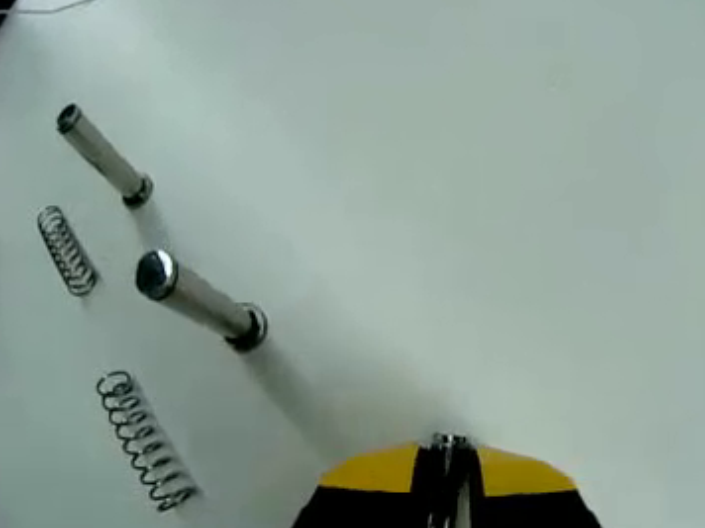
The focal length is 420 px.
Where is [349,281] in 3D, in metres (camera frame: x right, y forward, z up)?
(-0.001, 0.145, -0.006)

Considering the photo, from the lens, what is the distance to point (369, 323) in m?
0.139

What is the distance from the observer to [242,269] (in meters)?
0.153

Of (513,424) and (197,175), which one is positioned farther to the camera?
(197,175)

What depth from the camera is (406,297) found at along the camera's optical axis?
14.0cm

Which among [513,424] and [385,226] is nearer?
[513,424]

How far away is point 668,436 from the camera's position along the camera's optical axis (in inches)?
4.20

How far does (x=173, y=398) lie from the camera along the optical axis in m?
0.140

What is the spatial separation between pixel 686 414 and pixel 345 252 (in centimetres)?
14.0

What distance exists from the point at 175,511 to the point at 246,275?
94mm

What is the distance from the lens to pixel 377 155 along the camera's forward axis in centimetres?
16.2

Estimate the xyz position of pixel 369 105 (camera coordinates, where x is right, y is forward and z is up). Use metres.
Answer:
(0.005, 0.172, 0.068)

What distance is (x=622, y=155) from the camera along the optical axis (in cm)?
14.7

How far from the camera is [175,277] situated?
9.1 centimetres

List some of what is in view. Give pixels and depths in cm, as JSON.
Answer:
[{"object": "upright pins", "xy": [105, 157], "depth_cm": 14.3}]

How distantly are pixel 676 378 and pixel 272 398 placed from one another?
0.144 m

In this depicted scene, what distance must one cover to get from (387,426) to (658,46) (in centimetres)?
24.5

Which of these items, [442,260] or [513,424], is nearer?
[513,424]
